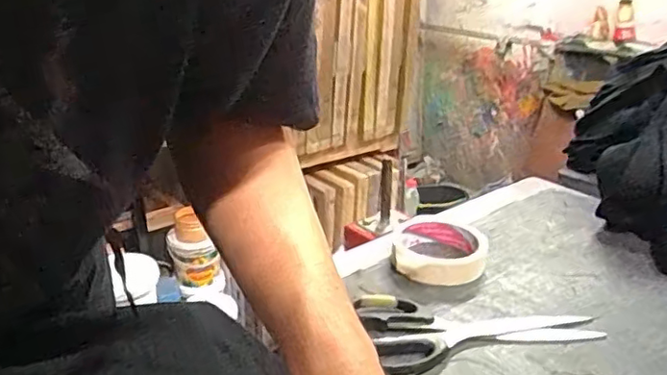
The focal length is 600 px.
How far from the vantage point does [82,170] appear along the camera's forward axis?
26.6 centimetres

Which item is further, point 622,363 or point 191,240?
point 191,240

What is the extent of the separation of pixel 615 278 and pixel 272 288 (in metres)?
0.40

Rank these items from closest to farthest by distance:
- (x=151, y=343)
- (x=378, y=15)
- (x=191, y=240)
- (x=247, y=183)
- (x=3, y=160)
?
(x=3, y=160), (x=247, y=183), (x=151, y=343), (x=191, y=240), (x=378, y=15)

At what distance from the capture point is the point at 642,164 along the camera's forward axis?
0.67 m

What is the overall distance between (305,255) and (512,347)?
0.23 meters

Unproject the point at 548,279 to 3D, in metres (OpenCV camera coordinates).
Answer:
(0.204, 0.087, 0.582)

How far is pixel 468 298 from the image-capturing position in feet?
1.78

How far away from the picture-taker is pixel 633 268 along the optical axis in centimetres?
59.9

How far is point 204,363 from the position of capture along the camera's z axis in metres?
0.44

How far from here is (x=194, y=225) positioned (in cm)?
142.0

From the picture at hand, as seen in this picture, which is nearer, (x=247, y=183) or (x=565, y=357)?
(x=247, y=183)

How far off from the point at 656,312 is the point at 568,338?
0.10 metres

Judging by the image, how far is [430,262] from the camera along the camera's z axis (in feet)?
1.80

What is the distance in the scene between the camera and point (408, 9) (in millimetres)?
1628

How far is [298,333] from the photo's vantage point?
301mm

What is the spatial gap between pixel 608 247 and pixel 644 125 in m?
0.15

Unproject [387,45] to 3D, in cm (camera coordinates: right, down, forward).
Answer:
(14.6, -38.3, 163.7)

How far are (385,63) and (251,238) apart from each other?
4.493ft

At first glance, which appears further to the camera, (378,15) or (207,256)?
(378,15)

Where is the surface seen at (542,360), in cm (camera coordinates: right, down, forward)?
(15.8, 13.1, 46.3)

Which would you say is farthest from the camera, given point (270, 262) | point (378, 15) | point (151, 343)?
point (378, 15)

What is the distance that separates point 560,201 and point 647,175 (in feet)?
0.34
